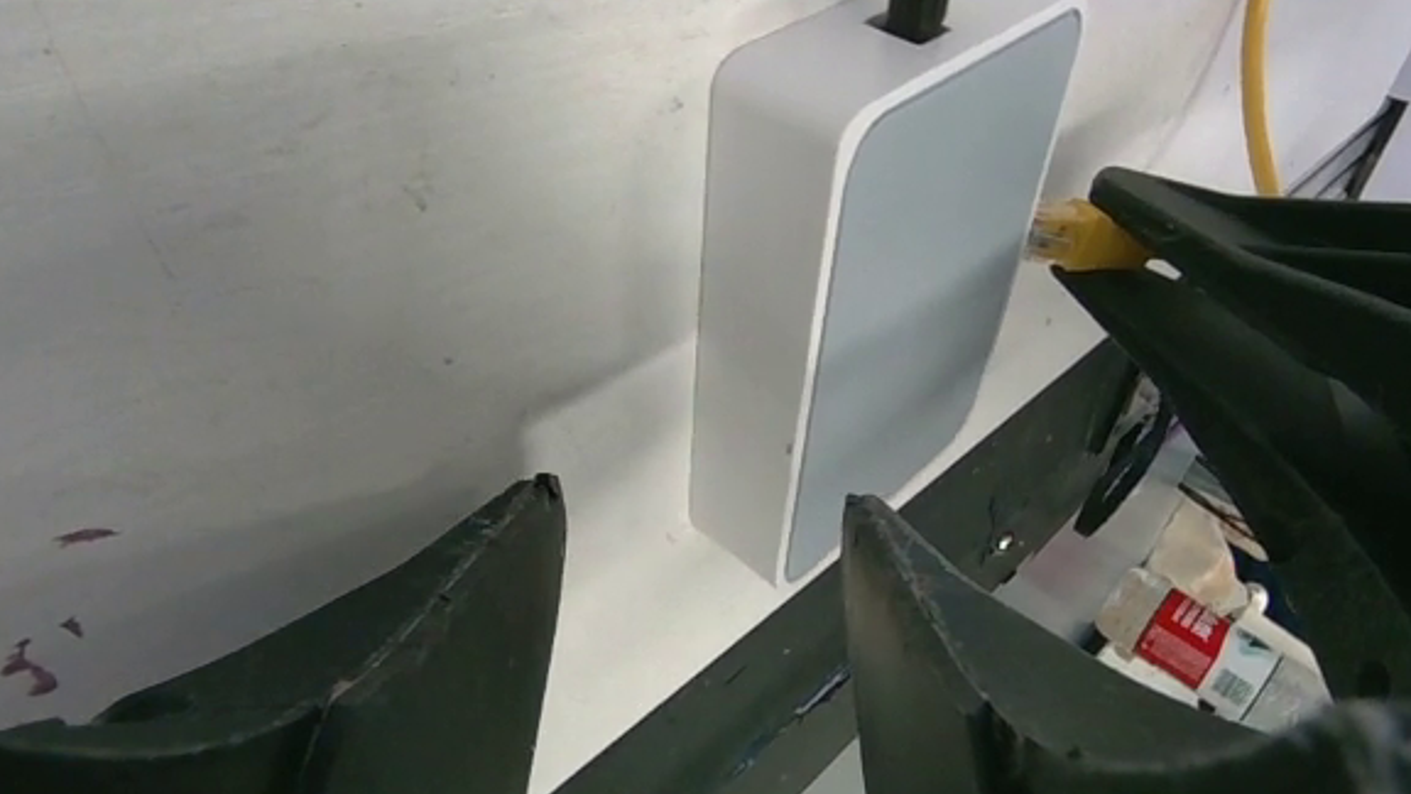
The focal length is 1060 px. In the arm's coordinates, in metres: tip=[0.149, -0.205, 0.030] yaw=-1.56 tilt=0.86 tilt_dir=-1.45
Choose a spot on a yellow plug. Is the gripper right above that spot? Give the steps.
Yellow plug: pixel (1074, 238)
Spot straight below the gripper: (580, 425)
Offset right in the image ≈ 0.112 m
Offset up in the image ≈ -0.017 m, after correcting for the viewing angle (in raw pixels, the point is above the landing spot)
Image right, in the arm's axes = (cos(yaw), sin(yaw)) = (cos(-1.56), sin(-1.56)) = (0.011, -1.000)
Image up, in the arm's axes = (-sin(yaw), cos(yaw)) = (1.000, 0.011)
Move = offset right × image right + offset up × image up = 0.112 × (0.011, -1.000) + (-0.017) × (1.000, 0.011) = (-0.016, -0.112) m
Target = tip + move = (0.149, -0.205) + (-0.016, -0.112) = (0.133, -0.317) m
Length of the move = √((-0.016)² + (-0.112)²) = 0.113 m
Lined up (within 0.02 m)? 0.113 ≥ 0.02, so no
